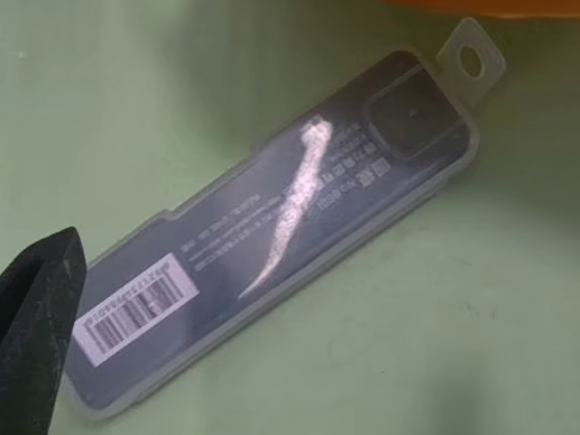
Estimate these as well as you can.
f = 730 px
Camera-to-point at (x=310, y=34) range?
0.207 metres
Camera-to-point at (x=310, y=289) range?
0.197 metres
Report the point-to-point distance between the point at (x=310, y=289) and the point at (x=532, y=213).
0.062 metres
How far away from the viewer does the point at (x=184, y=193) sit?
0.206 metres
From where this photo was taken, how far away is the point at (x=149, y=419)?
0.198 metres
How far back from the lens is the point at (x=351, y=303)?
0.194 metres
